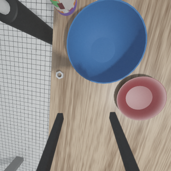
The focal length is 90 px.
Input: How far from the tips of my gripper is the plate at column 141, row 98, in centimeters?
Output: 25.7 cm.
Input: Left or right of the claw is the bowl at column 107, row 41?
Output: Right.
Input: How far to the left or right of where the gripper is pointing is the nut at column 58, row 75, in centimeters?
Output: Left by 10.0 cm.
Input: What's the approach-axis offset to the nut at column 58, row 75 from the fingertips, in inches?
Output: 8.0 in.
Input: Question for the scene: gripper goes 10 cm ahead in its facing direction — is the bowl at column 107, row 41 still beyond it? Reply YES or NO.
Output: YES.
